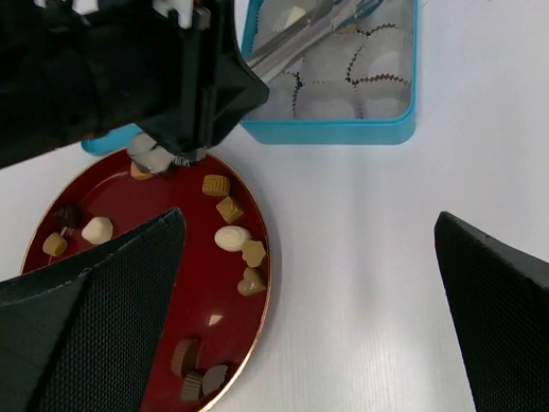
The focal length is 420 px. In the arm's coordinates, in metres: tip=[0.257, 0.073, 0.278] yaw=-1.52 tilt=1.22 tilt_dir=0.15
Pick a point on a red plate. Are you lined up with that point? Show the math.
Red plate: pixel (209, 309)
Spot straight below the gripper: (385, 279)
Gap right in the picture ≈ -0.180 m
Gap up in the picture ≈ -0.030 m
Picture right, in the arm's axes = (cos(yaw), sin(yaw)) = (cos(-1.52), sin(-1.52)) = (0.051, -0.999)
Picture up, in the arm's axes = (-sin(yaw), cos(yaw)) = (0.999, 0.051)
Move = gap right × picture right + gap up × picture up = -0.180 × (0.051, -0.999) + (-0.030) × (0.999, 0.051) = (-0.039, 0.178) m
New position = tip + move = (0.257, 0.073) + (-0.039, 0.178) = (0.218, 0.251) m
Distance to move = √((-0.039)² + 0.178²) = 0.182 m
Lined up (within 0.02 m)? 0.182 ≥ 0.02, so no
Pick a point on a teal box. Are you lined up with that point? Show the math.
Teal box: pixel (357, 131)
Spot straight below the gripper: (385, 279)
Gap right in the picture ≈ -0.018 m
Gap up in the picture ≈ 0.138 m
Picture right, in the arm's axes = (cos(yaw), sin(yaw)) = (cos(-1.52), sin(-1.52)) = (0.051, -0.999)
Picture up, in the arm's axes = (-sin(yaw), cos(yaw)) = (0.999, 0.051)
Move = gap right × picture right + gap up × picture up = -0.018 × (0.051, -0.999) + 0.138 × (0.999, 0.051) = (0.137, 0.025) m
New position = tip + move = (0.257, 0.073) + (0.137, 0.025) = (0.394, 0.098) m
Distance to move = √(0.137² + 0.025²) = 0.139 m
Lined up (within 0.02 m)? 0.139 ≥ 0.02, so no
